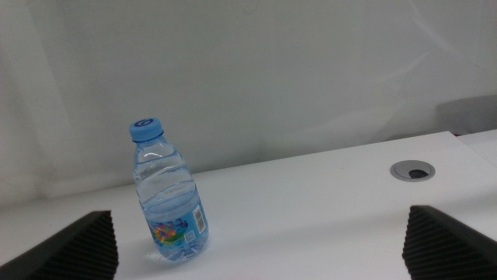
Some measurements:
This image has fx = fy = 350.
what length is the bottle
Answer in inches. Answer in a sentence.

It measures roughly 6.6 in.

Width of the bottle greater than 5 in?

No

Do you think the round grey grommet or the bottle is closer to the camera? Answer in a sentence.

It looks like the bottle is nearer.

